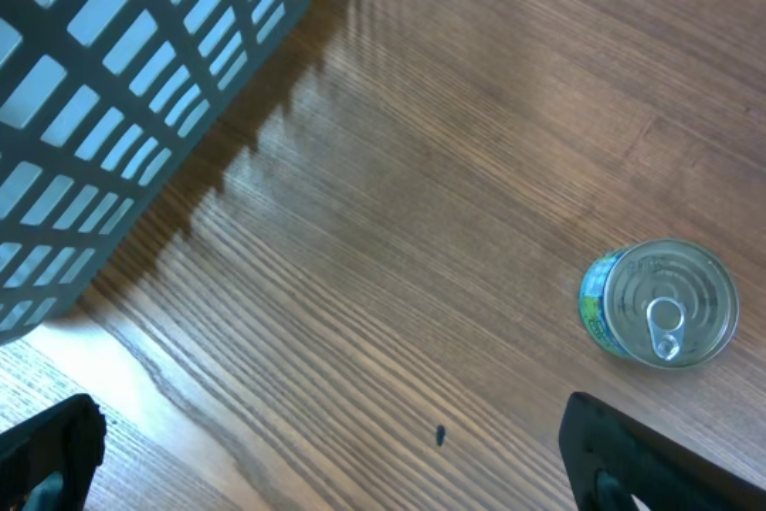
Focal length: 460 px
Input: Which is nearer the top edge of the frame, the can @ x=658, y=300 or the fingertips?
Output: the can @ x=658, y=300
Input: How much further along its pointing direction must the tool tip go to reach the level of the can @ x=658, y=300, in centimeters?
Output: 15.6 centimeters
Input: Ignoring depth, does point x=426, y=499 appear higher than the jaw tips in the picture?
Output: no
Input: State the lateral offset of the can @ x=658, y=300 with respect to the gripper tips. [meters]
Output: right 0.190 meters
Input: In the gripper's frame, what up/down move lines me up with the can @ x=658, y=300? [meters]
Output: down 0.067 meters
